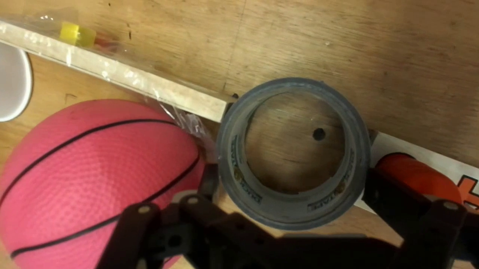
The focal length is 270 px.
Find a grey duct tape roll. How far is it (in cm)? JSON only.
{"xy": [288, 213], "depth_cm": 17.7}
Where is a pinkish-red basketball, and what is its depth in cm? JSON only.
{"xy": [93, 161], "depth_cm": 13.0}
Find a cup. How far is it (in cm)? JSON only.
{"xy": [12, 80], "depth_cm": 24.4}
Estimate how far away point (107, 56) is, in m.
0.173
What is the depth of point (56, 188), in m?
0.125
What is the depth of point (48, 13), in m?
0.240
